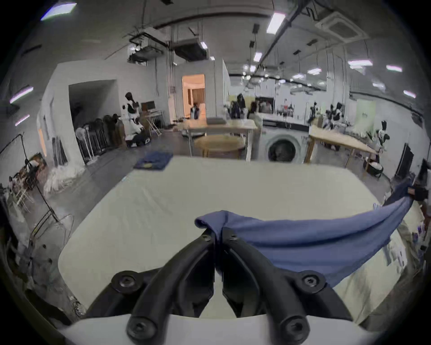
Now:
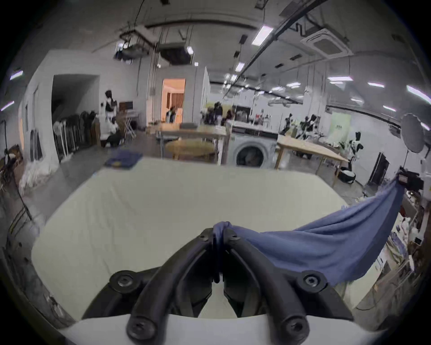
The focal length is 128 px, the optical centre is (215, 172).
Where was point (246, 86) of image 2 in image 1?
[266, 76]
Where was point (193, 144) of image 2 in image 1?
[221, 139]
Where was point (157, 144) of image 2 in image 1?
[184, 141]
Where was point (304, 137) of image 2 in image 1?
[331, 127]
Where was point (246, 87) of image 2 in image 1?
[266, 77]
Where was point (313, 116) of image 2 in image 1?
[338, 104]
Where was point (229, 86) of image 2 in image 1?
[249, 77]
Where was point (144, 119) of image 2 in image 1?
[167, 117]
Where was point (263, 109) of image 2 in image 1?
[286, 98]
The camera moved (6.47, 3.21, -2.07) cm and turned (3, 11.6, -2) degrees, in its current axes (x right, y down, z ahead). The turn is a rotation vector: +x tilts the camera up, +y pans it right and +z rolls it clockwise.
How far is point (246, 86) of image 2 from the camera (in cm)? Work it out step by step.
Same point in image 1: (266, 76)
Lens distortion: too large to triangulate
Estimated depth ~ 617.4 cm
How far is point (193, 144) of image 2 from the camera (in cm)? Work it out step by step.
Same point in image 1: (221, 139)
Lens distortion: small
Corrected for the turn = (221, 139) rotated by (-3, -11.6, 2) degrees = (196, 146)
Parallax in x = 196 - 193 = 3 px, too small to triangulate
Estimated depth ~ 192.4 cm
